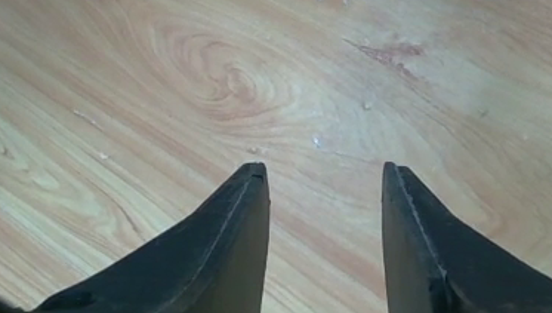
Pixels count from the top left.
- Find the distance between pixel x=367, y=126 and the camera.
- Approximately 22.9 cm.
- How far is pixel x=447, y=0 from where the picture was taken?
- About 21.0 cm.
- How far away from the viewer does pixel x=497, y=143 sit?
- Somewhere near 20.9 cm.
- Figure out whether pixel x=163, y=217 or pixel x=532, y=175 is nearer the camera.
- Pixel x=532, y=175, by the look of it.
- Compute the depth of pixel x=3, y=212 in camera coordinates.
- Estimated at 31.7 cm.
